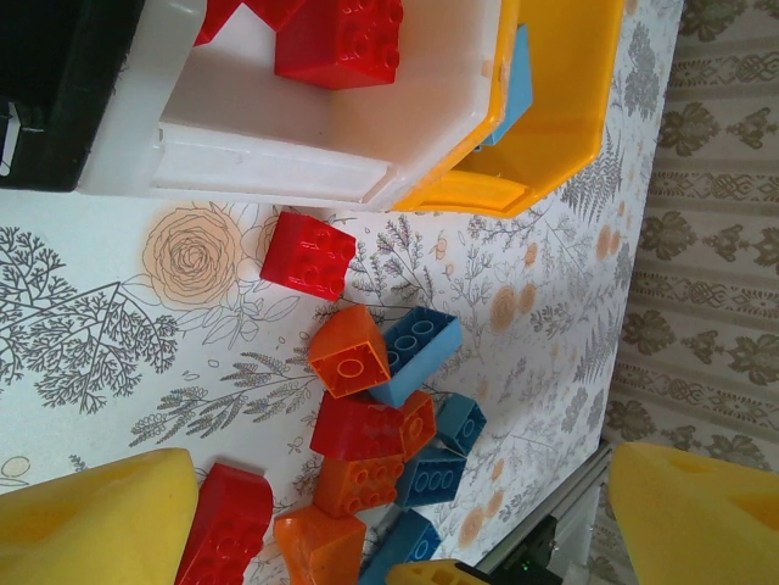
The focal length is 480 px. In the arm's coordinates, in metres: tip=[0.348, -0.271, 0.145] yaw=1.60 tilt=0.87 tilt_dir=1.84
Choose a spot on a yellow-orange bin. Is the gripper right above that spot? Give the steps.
Yellow-orange bin: pixel (575, 66)
Where the gripper would land: (140, 329)
Error right in the picture ≈ 0.220 m
Error up in the picture ≈ 0.108 m
Picture right, in the arm's axes = (cos(yaw), sin(yaw)) = (cos(1.60), sin(1.60)) = (-0.029, 1.000)
Picture up, in the arm's axes = (-sin(yaw), cos(yaw)) = (-1.000, -0.029)
Move = error right × picture right + error up × picture up = 0.220 × (-0.029, 1.000) + 0.108 × (-1.000, -0.029) = (-0.114, 0.217) m
Target = tip + move = (0.348, -0.271) + (-0.114, 0.217) = (0.234, -0.054) m
Distance to move = √((-0.114)² + 0.217²) = 0.245 m
Lined up (within 0.02 m)? 0.245 ≥ 0.02, so no
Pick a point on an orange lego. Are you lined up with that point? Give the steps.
Orange lego: pixel (353, 486)
Where the gripper would land: (140, 329)
Error right in the picture ≈ 0.087 m
Error up in the picture ≈ -0.112 m
Picture right, in the arm's axes = (cos(yaw), sin(yaw)) = (cos(1.60), sin(1.60)) = (-0.029, 1.000)
Picture up, in the arm's axes = (-sin(yaw), cos(yaw)) = (-1.000, -0.029)
Move = error right × picture right + error up × picture up = 0.087 × (-0.029, 1.000) + (-0.112) × (-1.000, -0.029) = (0.109, 0.090) m
Target = tip + move = (0.348, -0.271) + (0.109, 0.090) = (0.457, -0.181) m
Distance to move = √(0.109² + 0.090²) = 0.141 m
Lined up (within 0.02 m)? 0.141 ≥ 0.02, so no
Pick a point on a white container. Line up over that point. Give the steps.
White container: pixel (329, 157)
Where the gripper would land: (140, 329)
Error right in the picture ≈ 0.056 m
Error up in the picture ≈ 0.060 m
Picture right, in the arm's axes = (cos(yaw), sin(yaw)) = (cos(1.60), sin(1.60)) = (-0.029, 1.000)
Picture up, in the arm's axes = (-sin(yaw), cos(yaw)) = (-1.000, -0.029)
Move = error right × picture right + error up × picture up = 0.056 × (-0.029, 1.000) + 0.060 × (-1.000, -0.029) = (-0.062, 0.054) m
Target = tip + move = (0.348, -0.271) + (-0.062, 0.054) = (0.286, -0.217) m
Distance to move = √((-0.062)² + 0.054²) = 0.082 m
Lined up before the move (within 0.02 m)? 0.082 ≥ 0.02, so no
